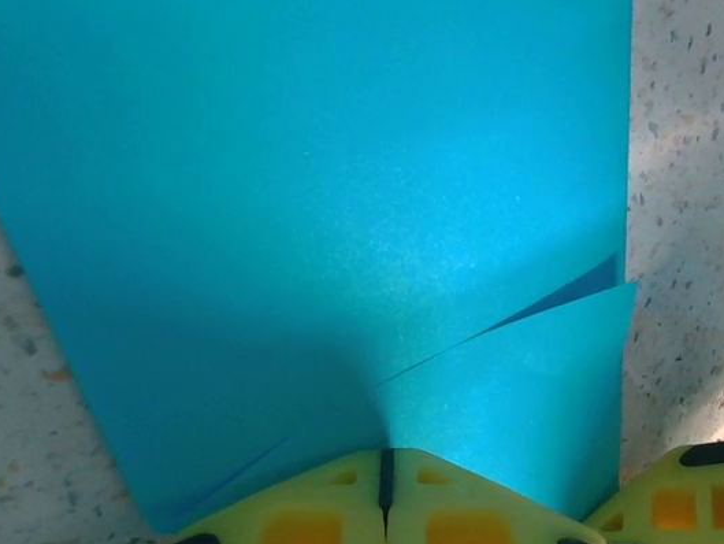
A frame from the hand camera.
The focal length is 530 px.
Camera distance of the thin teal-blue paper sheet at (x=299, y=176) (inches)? Estimated at 3 inches.
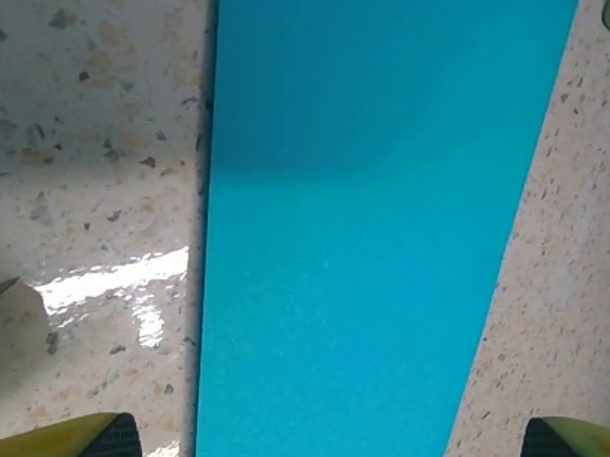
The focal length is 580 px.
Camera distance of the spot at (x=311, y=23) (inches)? Estimated at 4 inches.
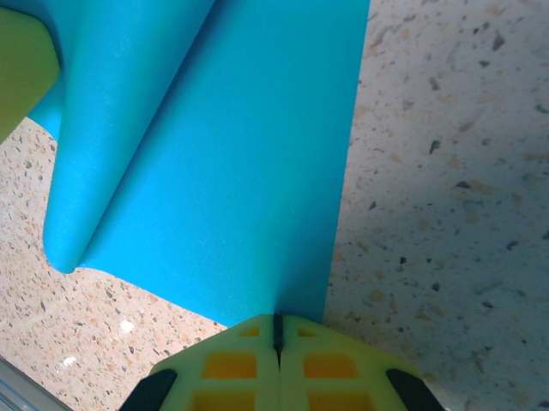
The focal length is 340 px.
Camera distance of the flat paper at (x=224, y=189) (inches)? Estimated at 3 inches.
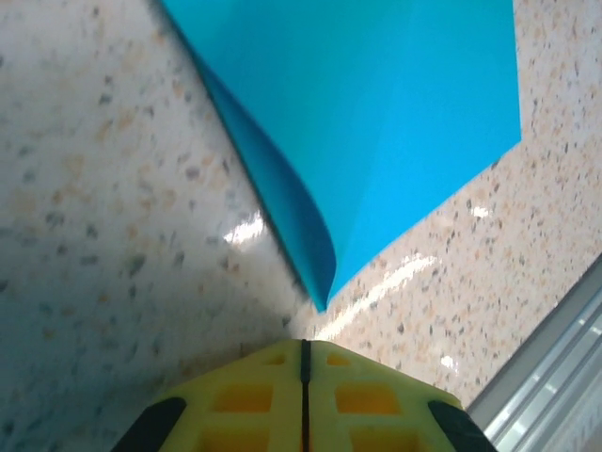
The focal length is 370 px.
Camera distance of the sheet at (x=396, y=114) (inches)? Estimated at 4 inches.
